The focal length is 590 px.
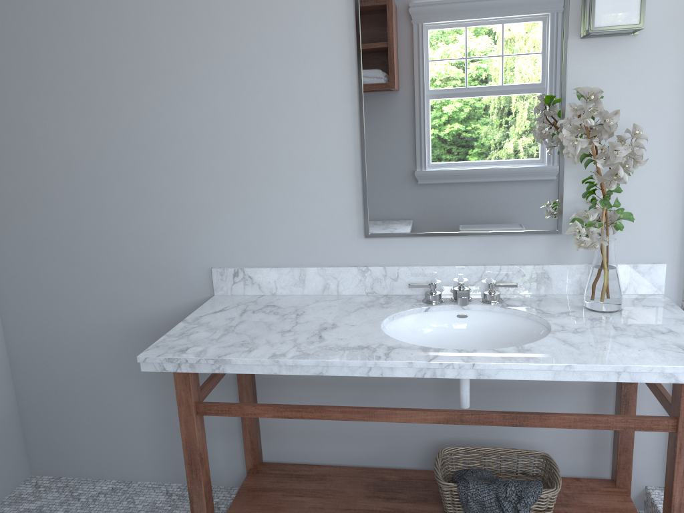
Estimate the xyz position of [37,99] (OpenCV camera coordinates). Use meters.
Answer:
(-1.19, -0.61, 2.31)

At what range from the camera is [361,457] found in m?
2.43

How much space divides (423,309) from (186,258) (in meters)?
0.97

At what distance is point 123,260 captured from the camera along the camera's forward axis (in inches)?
94.8

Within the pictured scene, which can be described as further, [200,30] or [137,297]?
[137,297]

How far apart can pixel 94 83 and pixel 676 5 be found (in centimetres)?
204

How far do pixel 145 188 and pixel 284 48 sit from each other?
77 cm

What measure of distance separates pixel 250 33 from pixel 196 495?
158cm

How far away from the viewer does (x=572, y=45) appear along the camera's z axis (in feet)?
6.39

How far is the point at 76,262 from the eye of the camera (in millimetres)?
2444

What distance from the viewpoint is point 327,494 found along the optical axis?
2.22 meters

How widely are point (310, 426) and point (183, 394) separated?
0.78 metres

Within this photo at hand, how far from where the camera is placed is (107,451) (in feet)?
8.66

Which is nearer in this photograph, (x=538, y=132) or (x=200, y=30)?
(x=538, y=132)

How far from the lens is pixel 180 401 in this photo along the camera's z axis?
181cm

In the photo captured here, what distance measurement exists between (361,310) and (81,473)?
5.27ft

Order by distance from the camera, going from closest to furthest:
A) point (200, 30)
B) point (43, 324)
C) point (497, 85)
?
point (497, 85), point (200, 30), point (43, 324)

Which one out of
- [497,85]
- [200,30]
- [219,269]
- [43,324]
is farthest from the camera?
[43,324]

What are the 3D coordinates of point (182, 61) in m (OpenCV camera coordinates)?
(-0.59, -0.72, 2.18)

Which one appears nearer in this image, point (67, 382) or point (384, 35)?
point (384, 35)

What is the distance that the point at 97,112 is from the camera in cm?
228

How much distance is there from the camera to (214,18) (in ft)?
6.96

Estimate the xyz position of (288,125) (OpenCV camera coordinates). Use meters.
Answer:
(-0.20, -0.48, 2.17)
